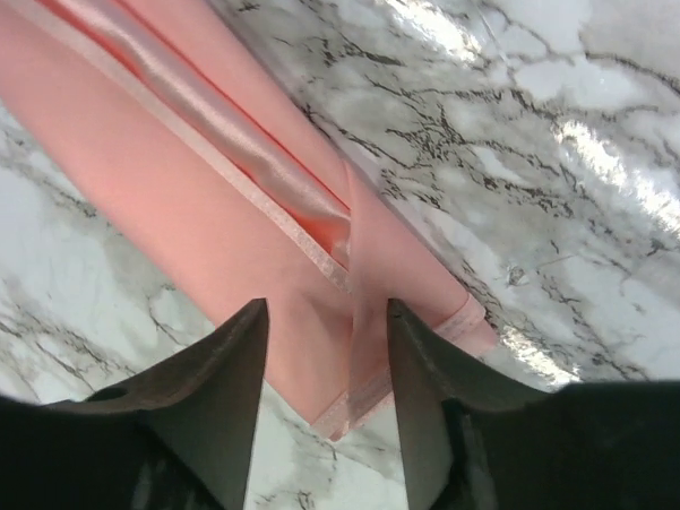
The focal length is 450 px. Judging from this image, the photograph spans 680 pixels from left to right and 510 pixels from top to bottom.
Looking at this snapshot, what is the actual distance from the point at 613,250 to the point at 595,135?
3.7 cm

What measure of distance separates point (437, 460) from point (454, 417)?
0.018 m

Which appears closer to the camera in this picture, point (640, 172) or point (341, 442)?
point (640, 172)

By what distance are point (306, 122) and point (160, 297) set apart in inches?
4.38

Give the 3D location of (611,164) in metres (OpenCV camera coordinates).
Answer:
(0.083, -0.028, 0.134)

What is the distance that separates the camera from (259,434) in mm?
213

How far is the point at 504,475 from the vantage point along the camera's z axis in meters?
0.054

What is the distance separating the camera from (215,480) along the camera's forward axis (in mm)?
94

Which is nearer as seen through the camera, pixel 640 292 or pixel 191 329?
pixel 640 292

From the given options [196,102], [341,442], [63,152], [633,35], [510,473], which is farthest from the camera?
[341,442]

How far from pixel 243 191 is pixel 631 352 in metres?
0.145

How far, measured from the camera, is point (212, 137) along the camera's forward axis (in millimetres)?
153

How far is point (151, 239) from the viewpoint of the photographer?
0.177m

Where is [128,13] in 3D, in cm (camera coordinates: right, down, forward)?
(-7.2, -8.3, 15.0)

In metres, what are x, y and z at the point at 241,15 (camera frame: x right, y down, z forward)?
(-0.035, -0.085, 0.156)

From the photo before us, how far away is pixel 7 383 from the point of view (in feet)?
0.867

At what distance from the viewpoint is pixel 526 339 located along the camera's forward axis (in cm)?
15.9

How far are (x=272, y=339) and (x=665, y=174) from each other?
14.3cm

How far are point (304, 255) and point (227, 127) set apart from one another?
0.167 feet

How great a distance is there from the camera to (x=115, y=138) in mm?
166

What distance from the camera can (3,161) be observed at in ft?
0.694

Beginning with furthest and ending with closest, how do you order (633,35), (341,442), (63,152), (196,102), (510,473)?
1. (341,442)
2. (63,152)
3. (196,102)
4. (633,35)
5. (510,473)
